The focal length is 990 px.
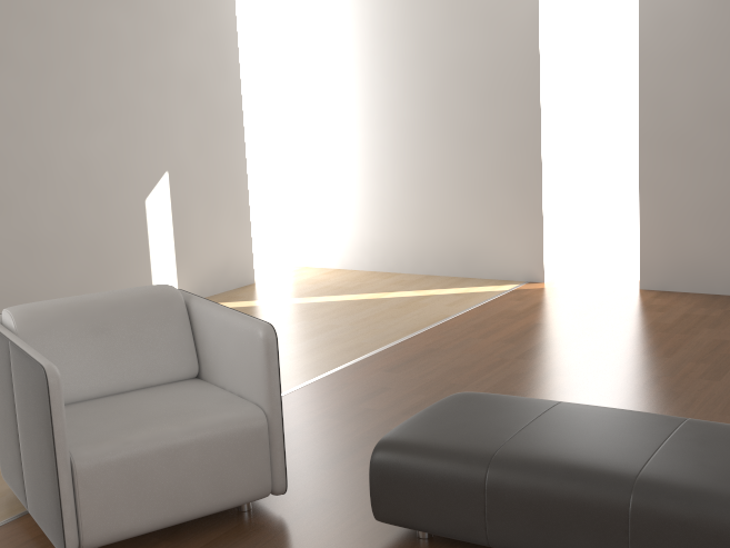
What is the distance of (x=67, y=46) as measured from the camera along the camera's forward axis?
6.02 metres

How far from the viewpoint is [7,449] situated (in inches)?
140

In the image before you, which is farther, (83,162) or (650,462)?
(83,162)

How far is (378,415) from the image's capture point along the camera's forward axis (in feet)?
14.4

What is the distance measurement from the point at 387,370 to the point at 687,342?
1.65 metres

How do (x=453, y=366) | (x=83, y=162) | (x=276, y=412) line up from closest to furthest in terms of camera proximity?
(x=276, y=412) < (x=453, y=366) < (x=83, y=162)

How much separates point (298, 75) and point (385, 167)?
107cm

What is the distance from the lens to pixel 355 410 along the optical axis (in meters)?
4.47

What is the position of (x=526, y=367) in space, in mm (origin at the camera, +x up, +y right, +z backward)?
(-475, 820, -4985)

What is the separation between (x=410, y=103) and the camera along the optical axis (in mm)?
7398

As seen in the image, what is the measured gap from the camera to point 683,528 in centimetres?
257

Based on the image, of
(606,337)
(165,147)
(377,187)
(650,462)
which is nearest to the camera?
(650,462)

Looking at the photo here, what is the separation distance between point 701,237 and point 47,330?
439 centimetres

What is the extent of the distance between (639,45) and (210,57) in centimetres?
299

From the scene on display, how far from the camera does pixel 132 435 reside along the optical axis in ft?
10.3

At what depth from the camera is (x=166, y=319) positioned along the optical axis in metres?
3.77

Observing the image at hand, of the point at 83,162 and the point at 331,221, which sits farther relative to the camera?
the point at 331,221

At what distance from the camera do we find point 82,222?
6.21 meters

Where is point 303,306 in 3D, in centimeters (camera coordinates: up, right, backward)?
(-22, -41, -671)

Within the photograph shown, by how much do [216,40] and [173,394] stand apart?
162 inches

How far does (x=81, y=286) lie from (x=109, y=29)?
1627 millimetres

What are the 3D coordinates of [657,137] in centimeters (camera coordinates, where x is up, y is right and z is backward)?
(90, 193, -642)
